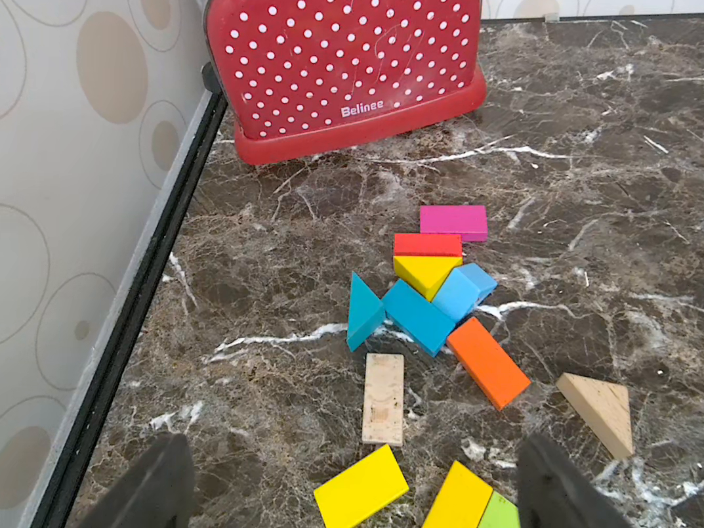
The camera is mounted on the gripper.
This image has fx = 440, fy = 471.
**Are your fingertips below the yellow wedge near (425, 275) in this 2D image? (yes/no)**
Yes

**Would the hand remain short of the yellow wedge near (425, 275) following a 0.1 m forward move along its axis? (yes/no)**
Yes

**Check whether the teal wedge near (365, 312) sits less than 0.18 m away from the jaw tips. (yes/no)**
No

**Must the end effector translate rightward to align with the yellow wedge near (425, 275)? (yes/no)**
Yes

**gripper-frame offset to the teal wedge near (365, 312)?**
Right 0.013 m / down 0.139 m / forward 0.217 m

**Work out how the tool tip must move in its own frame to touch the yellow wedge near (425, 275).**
Right 0.063 m / down 0.121 m / forward 0.239 m

